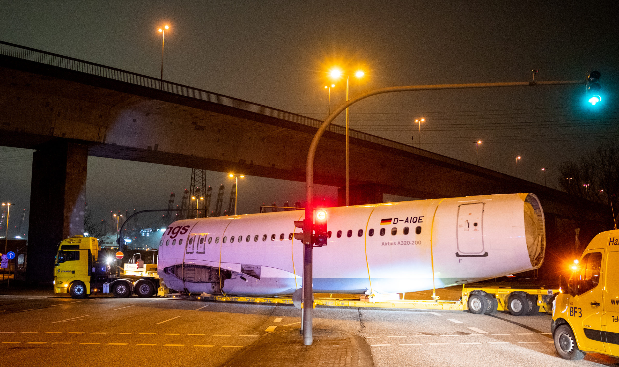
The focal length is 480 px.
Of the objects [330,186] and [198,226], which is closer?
[198,226]

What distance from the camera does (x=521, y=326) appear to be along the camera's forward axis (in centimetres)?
1571

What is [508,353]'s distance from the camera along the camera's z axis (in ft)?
37.2

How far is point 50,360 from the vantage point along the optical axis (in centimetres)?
1127

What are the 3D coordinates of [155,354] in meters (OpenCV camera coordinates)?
(-3.79, 4.20, 11.90)

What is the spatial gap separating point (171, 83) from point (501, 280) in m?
29.3

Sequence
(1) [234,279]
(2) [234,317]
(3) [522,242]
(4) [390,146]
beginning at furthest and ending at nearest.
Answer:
(4) [390,146] → (1) [234,279] → (2) [234,317] → (3) [522,242]

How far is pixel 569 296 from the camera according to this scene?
35.2ft

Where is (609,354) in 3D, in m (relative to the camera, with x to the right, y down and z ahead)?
(5.83, 3.32, 9.41)

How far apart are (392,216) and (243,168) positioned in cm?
2257

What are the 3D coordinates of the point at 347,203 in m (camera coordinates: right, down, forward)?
(2.21, 1.19, 28.30)

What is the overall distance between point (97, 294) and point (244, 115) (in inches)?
621

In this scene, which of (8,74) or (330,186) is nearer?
(8,74)

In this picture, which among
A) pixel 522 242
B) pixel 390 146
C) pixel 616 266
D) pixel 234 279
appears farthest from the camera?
pixel 390 146

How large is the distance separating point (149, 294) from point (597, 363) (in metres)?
24.5

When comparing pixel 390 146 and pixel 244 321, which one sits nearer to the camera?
pixel 244 321

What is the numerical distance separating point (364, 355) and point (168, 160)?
29.7 m

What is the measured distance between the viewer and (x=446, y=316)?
18750mm

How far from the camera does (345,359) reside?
1063 cm

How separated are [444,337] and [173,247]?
18083 millimetres

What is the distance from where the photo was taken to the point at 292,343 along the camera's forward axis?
12.6 meters

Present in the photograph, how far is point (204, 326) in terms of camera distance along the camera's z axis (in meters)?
16.5

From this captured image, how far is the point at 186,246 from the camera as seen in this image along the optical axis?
26969mm
